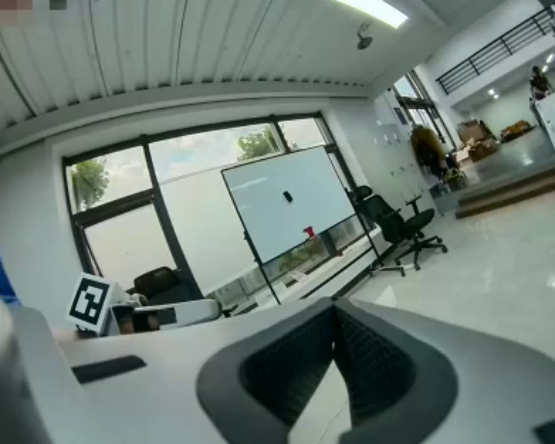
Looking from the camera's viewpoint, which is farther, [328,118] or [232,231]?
[328,118]

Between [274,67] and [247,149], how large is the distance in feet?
3.673

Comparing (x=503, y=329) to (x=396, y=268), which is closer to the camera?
(x=503, y=329)

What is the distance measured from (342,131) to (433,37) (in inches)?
84.96

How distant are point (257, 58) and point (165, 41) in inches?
40.31

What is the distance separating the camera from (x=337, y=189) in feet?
7.348

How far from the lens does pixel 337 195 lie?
7.302 ft

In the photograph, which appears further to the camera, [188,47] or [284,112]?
[284,112]

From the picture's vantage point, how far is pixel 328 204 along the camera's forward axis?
7.104 feet

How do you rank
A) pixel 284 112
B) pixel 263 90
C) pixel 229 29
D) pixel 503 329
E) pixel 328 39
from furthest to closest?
pixel 284 112 > pixel 263 90 > pixel 328 39 > pixel 229 29 > pixel 503 329

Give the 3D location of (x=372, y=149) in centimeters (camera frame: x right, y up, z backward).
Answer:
(128.0, 99.3, -263.8)

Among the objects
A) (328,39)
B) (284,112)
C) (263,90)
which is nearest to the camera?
(328,39)

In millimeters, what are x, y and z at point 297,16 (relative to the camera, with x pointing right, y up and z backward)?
(76, 2014, -1588)

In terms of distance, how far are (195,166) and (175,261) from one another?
1092 millimetres

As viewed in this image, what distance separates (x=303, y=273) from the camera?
103.59 inches

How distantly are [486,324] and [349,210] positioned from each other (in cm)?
165.0

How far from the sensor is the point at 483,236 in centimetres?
159.4

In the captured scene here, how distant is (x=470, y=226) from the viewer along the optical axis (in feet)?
6.391

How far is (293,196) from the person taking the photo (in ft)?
6.740

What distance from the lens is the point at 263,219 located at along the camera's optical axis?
1919 mm

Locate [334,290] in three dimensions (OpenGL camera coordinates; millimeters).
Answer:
(597, -762, -2289)

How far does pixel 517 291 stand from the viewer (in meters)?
0.803

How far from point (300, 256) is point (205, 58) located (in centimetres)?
250.9
